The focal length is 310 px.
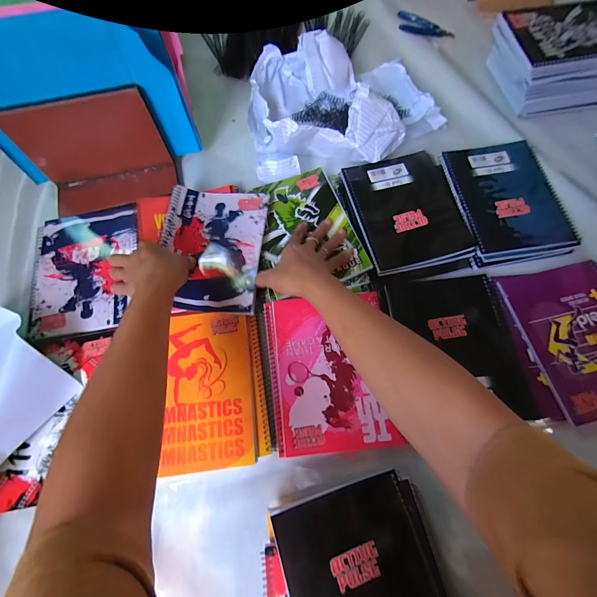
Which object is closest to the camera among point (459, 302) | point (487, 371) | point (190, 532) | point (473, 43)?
point (190, 532)

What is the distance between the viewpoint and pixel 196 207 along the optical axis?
0.489 meters

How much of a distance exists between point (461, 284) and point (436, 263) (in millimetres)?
45

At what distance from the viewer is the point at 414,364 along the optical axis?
0.866ft

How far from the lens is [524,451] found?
0.201m

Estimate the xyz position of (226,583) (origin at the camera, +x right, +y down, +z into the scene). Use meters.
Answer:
(-0.080, 0.317, 0.349)

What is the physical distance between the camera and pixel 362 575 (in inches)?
12.67

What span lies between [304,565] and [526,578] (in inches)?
8.81

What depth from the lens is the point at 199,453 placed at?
1.234ft

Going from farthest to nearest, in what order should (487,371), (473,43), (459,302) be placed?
(473,43), (459,302), (487,371)

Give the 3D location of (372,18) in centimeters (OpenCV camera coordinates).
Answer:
(15.8, -59.8, 66.9)

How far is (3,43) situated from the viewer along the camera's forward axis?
1.208 feet

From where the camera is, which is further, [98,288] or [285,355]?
[98,288]

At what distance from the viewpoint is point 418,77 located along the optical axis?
2.087ft

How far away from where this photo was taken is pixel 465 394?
237 millimetres

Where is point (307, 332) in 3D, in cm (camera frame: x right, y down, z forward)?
(1.2, 4.5, 42.2)

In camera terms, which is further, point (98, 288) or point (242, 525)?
point (98, 288)

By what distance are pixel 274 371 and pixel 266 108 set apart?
0.449 metres

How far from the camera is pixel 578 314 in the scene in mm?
427

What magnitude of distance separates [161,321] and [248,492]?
0.228m

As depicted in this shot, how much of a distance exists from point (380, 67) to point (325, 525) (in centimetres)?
76.4

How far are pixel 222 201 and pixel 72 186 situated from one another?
0.871 ft

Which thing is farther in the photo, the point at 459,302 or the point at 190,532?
the point at 459,302
